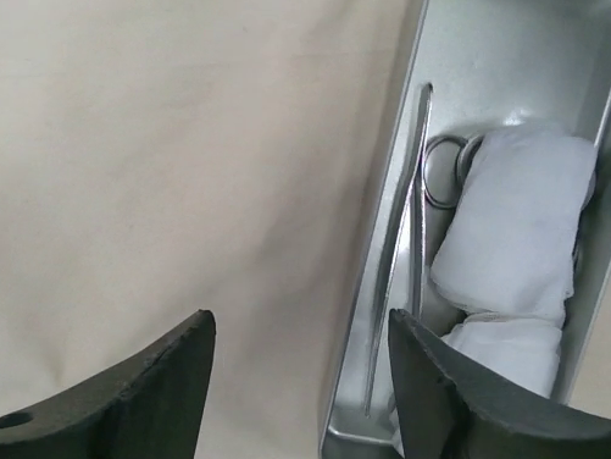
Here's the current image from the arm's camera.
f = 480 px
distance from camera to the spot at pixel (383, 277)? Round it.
19 cm.
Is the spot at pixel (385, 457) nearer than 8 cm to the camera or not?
No.
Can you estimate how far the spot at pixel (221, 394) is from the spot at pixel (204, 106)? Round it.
12 cm.
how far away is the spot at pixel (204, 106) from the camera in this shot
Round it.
18 cm.
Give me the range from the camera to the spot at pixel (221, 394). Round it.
20 cm.
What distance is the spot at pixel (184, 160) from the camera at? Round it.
19 cm.
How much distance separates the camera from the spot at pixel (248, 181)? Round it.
19 cm.
